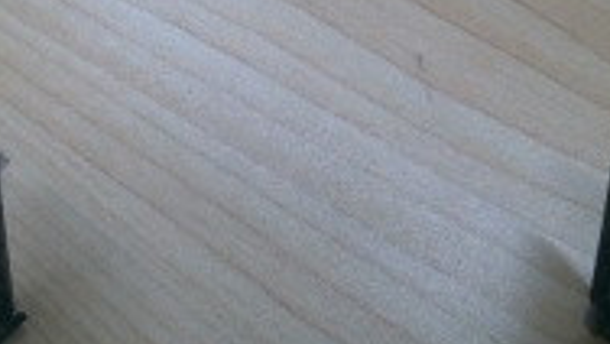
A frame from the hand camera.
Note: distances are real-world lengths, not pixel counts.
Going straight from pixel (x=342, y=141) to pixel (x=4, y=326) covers 5.9cm.
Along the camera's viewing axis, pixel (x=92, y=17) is 12.4cm out.
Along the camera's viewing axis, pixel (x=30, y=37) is 12.0cm out.
